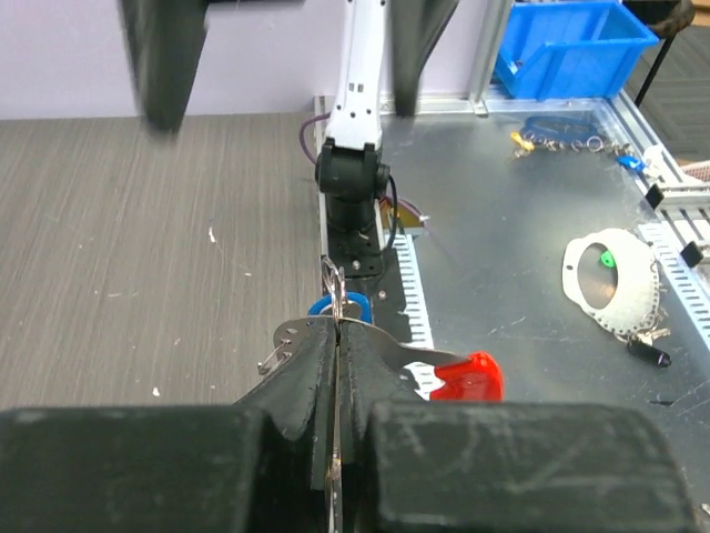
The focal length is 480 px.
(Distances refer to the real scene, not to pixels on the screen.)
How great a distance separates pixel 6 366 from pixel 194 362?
21.7 centimetres

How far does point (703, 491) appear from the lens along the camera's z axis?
1.596 ft

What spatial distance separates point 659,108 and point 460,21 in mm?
2146

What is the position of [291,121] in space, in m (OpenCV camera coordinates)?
(-0.112, -0.254, 0.838)

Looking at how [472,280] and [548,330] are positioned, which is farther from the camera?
[472,280]

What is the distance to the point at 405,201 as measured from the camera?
721mm

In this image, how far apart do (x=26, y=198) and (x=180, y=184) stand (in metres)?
0.23

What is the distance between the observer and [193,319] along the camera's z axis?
0.59 metres

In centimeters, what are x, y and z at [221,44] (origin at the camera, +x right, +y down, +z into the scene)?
(-21.7, -35.9, 77.0)

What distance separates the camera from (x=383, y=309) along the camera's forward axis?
60.4 cm

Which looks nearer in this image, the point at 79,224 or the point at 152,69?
the point at 152,69

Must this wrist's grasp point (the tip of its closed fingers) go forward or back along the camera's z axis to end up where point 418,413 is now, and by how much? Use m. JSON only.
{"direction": "back", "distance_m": 0.115}

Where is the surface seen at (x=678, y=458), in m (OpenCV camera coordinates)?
(0.339, 0.201, 0.506)

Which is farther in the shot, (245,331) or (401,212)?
(401,212)

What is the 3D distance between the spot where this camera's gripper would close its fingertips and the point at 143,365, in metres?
0.47

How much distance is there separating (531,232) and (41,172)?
75.3 cm

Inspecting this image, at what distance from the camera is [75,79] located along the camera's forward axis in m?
0.79

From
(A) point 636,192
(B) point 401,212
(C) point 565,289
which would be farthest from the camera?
(A) point 636,192

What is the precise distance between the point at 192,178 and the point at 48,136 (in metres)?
0.28

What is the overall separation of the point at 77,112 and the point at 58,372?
518 millimetres

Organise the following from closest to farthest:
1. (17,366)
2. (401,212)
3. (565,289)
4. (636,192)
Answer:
1. (17,366)
2. (565,289)
3. (401,212)
4. (636,192)

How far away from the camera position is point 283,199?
720 mm

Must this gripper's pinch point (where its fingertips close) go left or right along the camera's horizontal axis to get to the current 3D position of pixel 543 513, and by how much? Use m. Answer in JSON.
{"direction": "right", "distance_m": 0.018}

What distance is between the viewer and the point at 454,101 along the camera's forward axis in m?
0.89

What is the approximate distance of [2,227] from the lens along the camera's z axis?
66.4 centimetres

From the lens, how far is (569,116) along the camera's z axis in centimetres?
87.1

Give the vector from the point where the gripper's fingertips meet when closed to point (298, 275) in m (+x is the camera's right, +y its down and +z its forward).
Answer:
(-0.068, -0.006, 0.485)
